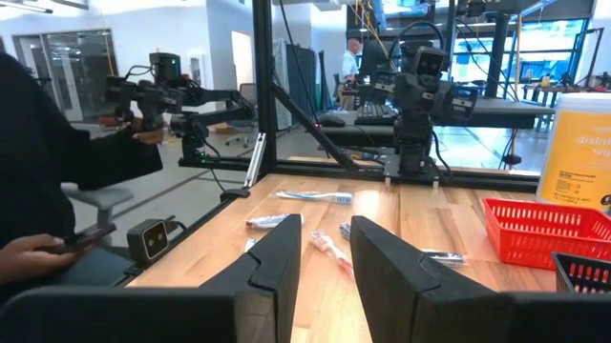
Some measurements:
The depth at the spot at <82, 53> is 13.5 feet.
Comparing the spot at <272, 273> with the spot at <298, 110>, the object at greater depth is the spot at <298, 110>.
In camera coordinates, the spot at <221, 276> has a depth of 0.2 feet.
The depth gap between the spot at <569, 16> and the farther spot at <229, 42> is 3.5 feet.
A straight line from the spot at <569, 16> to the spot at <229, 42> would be 13.8 feet long.
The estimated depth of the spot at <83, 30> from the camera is 13.3 feet.
